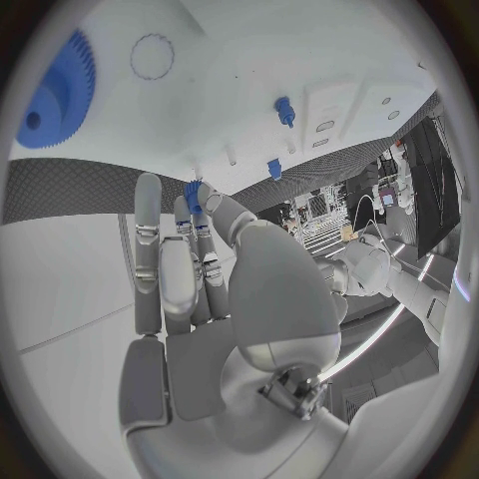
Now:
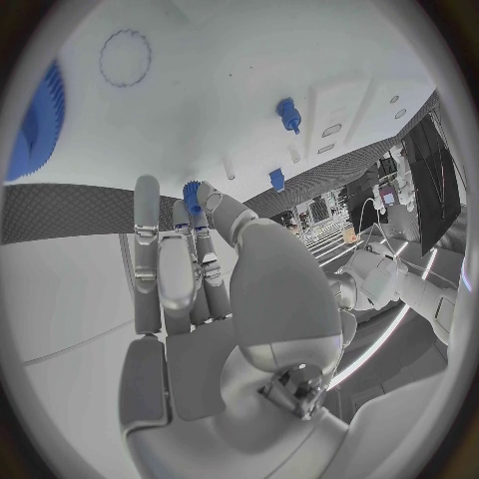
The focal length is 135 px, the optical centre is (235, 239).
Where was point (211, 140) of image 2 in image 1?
[216, 129]
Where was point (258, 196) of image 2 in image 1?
[258, 184]
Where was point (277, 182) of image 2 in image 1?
[275, 171]
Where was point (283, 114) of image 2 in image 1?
[280, 110]
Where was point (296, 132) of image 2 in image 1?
[290, 126]
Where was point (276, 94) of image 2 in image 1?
[274, 92]
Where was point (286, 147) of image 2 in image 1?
[283, 139]
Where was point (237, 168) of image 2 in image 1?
[238, 155]
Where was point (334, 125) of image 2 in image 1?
[327, 121]
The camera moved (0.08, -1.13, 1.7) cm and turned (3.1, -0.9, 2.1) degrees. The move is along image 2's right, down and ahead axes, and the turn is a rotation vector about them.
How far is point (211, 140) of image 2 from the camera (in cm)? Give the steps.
Match in image 1: (216, 129)
Lens distortion: too large to triangulate
Depth by eye ≈ 9.5 cm
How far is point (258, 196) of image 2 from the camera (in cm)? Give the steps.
Match in image 1: (258, 184)
Lens distortion: too large to triangulate
Depth by eye ≈ 27.6 cm
